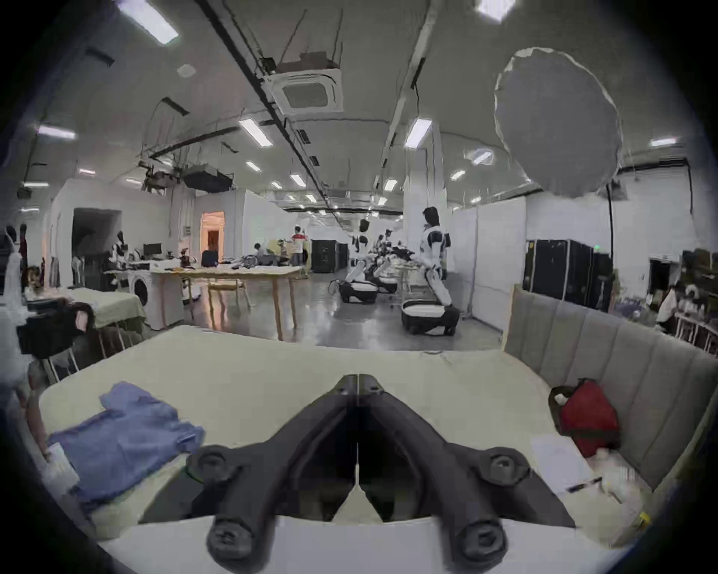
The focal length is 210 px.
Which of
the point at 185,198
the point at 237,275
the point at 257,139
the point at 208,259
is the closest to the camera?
the point at 237,275

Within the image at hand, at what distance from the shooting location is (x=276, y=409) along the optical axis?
54.3 cm

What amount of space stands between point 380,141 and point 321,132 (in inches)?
80.33

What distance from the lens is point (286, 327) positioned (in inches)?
99.69

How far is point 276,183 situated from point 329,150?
264.2 centimetres

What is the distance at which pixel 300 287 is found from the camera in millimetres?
5499

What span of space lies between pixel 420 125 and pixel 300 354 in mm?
4131

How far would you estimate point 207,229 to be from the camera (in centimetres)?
637.0

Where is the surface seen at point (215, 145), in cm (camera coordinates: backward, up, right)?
(-565.4, 543.8, -548.1)

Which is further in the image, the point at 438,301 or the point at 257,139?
the point at 257,139

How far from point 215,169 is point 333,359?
23.203 feet

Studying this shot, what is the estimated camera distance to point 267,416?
0.506 metres

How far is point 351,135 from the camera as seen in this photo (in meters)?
5.970

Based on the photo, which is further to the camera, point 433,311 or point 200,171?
point 200,171

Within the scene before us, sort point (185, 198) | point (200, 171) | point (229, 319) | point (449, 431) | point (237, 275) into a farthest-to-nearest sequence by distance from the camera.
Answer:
point (185, 198)
point (200, 171)
point (229, 319)
point (237, 275)
point (449, 431)

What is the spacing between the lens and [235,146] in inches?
239.71

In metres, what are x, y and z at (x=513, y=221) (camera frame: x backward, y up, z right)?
(-2.114, 0.821, 1.927)

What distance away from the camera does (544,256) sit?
9.630ft

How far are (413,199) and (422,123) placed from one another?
2.582m

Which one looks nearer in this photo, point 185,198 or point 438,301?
point 438,301

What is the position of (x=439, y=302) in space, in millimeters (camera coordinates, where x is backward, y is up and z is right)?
(-2497, -191, 990)

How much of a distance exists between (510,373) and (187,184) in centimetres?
804.0

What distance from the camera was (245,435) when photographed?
0.416 m
